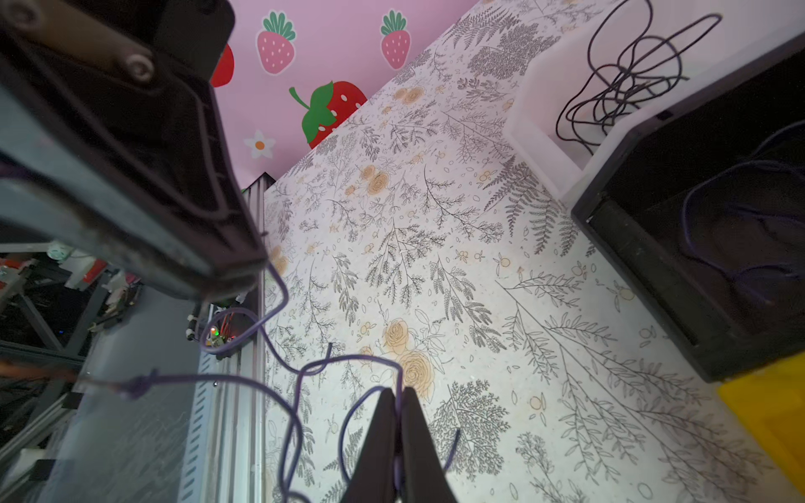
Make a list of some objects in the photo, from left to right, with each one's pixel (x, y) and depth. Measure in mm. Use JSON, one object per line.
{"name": "white plastic bin", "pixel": [557, 74], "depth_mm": 255}
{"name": "black cord", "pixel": [628, 87], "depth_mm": 265}

